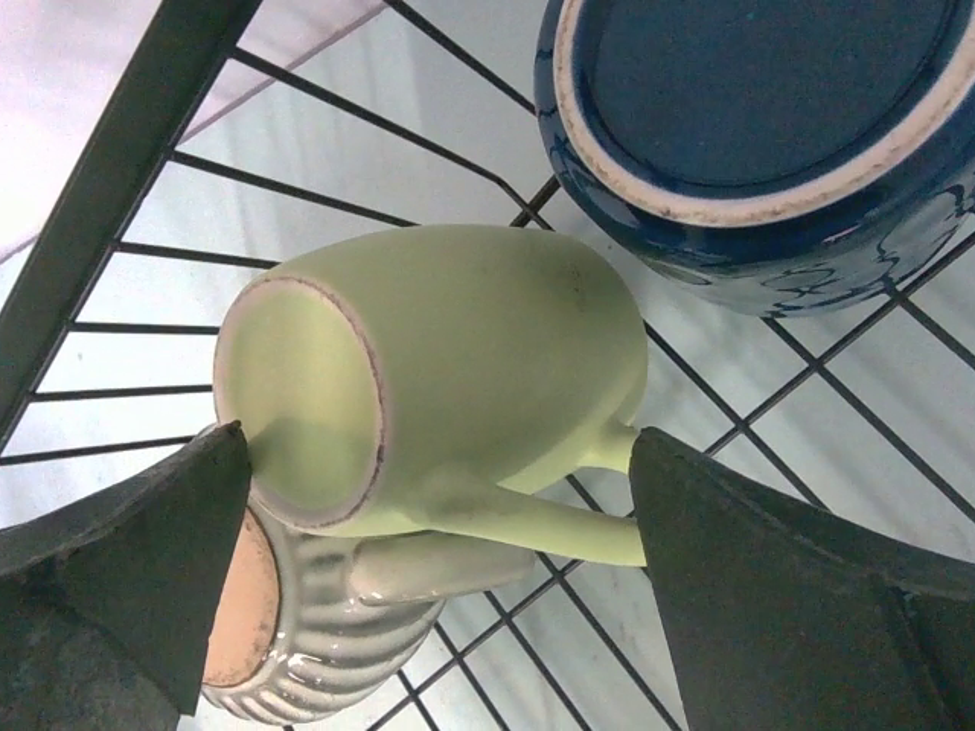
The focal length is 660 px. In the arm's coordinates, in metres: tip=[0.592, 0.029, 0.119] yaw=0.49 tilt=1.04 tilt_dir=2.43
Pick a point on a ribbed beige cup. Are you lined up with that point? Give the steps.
Ribbed beige cup: at (303, 648)
Spot straight below the gripper: (438, 440)
Offset right in the image ≈ -0.047 m
Offset up in the image ≈ -0.058 m
Image right, in the arm's axes = (cos(yaw), sin(yaw)) = (cos(0.49), sin(0.49)) = (0.882, 0.471)
Image up, in the arm's axes = (-sin(yaw), cos(yaw)) = (-0.471, 0.882)
Move = offset right × image right + offset up × image up = -0.047 × (0.882, 0.471) + (-0.058) × (-0.471, 0.882) = (-0.014, -0.073) m
Target = tip + move = (0.592, 0.029) + (-0.014, -0.073) = (0.578, -0.044) m
Distance to move = √((-0.014)² + (-0.073)²) = 0.074 m
Lined up (within 0.02 m)? 0.074 ≥ 0.02, so no
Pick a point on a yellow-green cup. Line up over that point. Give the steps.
Yellow-green cup: at (450, 367)
Spot straight below the gripper: (438, 440)
Offset right in the image ≈ 0.012 m
Offset up in the image ≈ 0.016 m
Image right, in the arm's axes = (cos(yaw), sin(yaw)) = (cos(0.49), sin(0.49)) = (0.882, 0.471)
Image up, in the arm's axes = (-sin(yaw), cos(yaw)) = (-0.471, 0.882)
Move = offset right × image right + offset up × image up = 0.012 × (0.882, 0.471) + 0.016 × (-0.471, 0.882) = (0.003, 0.020) m
Target = tip + move = (0.592, 0.029) + (0.003, 0.020) = (0.595, 0.049) m
Distance to move = √(0.003² + 0.020²) = 0.02022 m
Lined up before the move (within 0.02 m)? 0.02022 ≥ 0.02, so no
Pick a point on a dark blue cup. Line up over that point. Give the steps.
Dark blue cup: at (786, 137)
Spot straight below the gripper: (438, 440)
Offset right in the image ≈ 0.073 m
Offset up in the image ≈ 0.053 m
Image right, in the arm's axes = (cos(yaw), sin(yaw)) = (cos(0.49), sin(0.49)) = (0.882, 0.471)
Image up, in the arm's axes = (-sin(yaw), cos(yaw)) = (-0.471, 0.882)
Move = offset right × image right + offset up × image up = 0.073 × (0.882, 0.471) + 0.053 × (-0.471, 0.882) = (0.039, 0.081) m
Target = tip + move = (0.592, 0.029) + (0.039, 0.081) = (0.631, 0.110) m
Distance to move = √(0.039² + 0.081²) = 0.090 m
Lined up before the move (within 0.02 m)? 0.090 ≥ 0.02, so no
